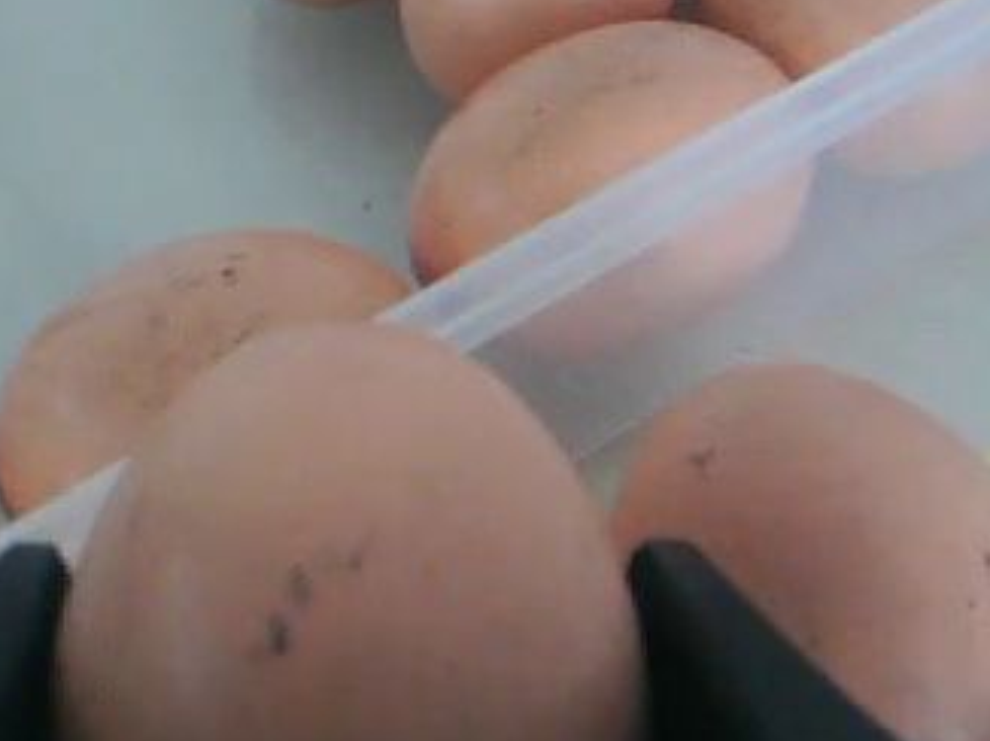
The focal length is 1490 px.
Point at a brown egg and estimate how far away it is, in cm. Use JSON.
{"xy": [350, 693], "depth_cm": 8.5}
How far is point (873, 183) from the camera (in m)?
0.222
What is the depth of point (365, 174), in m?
0.252
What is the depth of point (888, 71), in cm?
17.3
